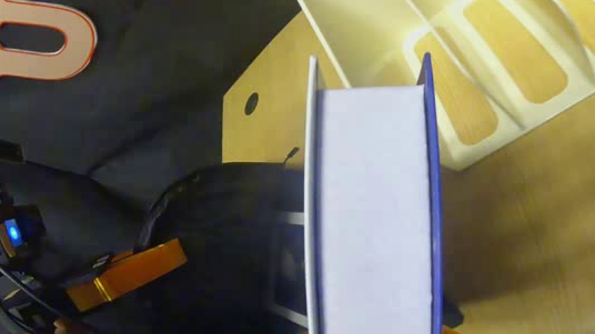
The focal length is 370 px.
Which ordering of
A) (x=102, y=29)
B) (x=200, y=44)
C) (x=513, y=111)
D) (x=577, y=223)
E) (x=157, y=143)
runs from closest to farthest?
(x=577, y=223) → (x=513, y=111) → (x=102, y=29) → (x=200, y=44) → (x=157, y=143)

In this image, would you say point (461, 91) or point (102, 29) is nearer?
point (461, 91)

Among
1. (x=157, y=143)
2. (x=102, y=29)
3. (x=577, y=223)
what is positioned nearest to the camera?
(x=577, y=223)

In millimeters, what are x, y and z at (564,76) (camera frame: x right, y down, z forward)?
(234, -100, 244)

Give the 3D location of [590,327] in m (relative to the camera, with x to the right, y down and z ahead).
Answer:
(0.225, 0.147, 0.182)

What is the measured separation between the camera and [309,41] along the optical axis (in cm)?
63.1

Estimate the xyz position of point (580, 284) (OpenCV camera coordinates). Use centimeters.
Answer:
(22.0, 10.6, 20.1)

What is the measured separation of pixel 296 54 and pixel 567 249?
58.2cm

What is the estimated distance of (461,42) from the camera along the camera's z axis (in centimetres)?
34.9

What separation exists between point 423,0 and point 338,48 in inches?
6.44

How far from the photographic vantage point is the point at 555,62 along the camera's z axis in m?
0.254

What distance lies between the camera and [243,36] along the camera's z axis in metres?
0.713

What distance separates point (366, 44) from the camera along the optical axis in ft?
1.131

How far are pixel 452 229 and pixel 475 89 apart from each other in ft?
0.544

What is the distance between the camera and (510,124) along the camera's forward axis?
28.6 cm

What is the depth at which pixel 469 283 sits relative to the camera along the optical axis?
0.945 ft

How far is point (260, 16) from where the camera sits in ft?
2.185

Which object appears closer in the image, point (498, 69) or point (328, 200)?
point (328, 200)

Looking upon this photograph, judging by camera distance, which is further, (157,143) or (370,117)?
(157,143)

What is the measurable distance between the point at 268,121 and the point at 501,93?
1.489 ft

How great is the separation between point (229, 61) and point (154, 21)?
224 millimetres

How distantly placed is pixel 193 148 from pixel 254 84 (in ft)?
1.244

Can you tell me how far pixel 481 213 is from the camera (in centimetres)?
29.6
